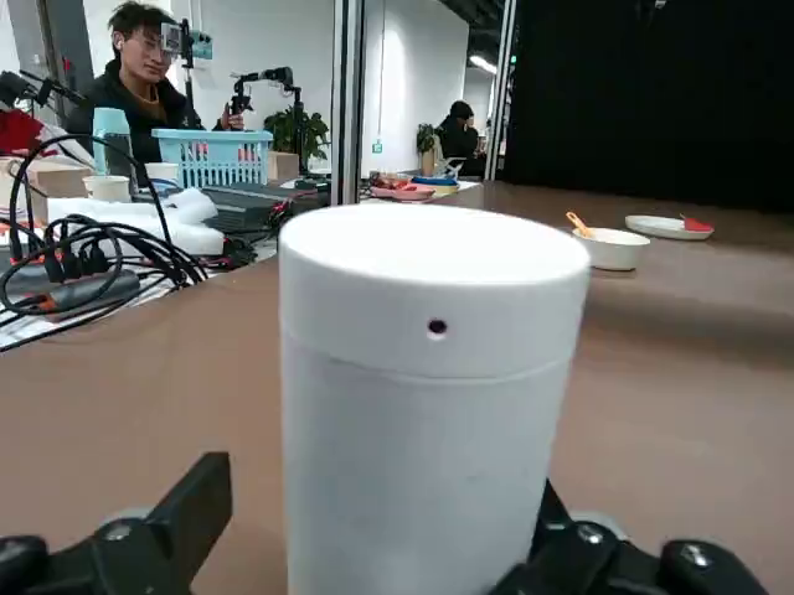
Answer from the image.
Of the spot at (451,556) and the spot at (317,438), the spot at (451,556) is lower.
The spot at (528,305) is 6.9 inches above the work surface.
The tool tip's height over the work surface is 3.8 inches.
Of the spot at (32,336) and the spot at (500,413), the spot at (500,413) is higher.
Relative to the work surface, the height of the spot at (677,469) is 0.0 inches.
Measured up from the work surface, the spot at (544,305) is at 6.9 inches.
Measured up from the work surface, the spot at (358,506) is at 5.3 inches.
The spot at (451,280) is 7.0 inches above the work surface.
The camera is 7.8 inches above the work surface.
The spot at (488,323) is 6.8 inches above the work surface.
